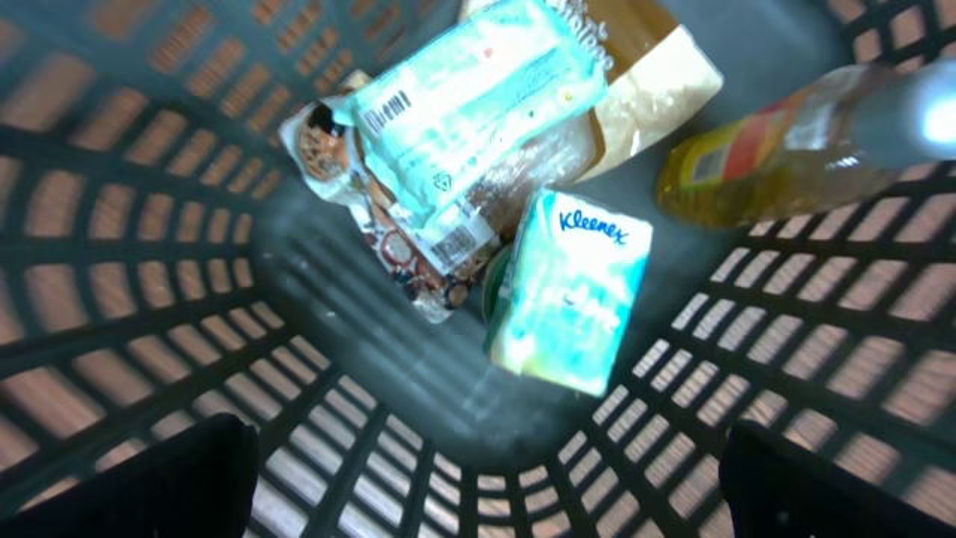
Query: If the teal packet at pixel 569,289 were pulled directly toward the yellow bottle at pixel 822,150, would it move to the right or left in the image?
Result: right
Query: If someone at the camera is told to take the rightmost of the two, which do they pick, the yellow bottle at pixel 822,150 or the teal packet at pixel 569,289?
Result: the yellow bottle
